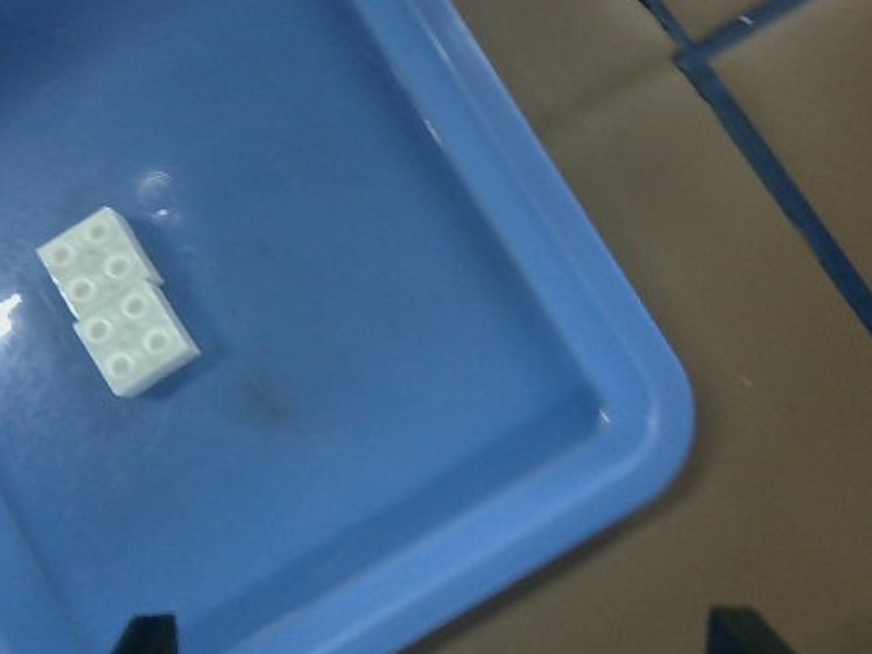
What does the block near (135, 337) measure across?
Approximately 3.3 cm

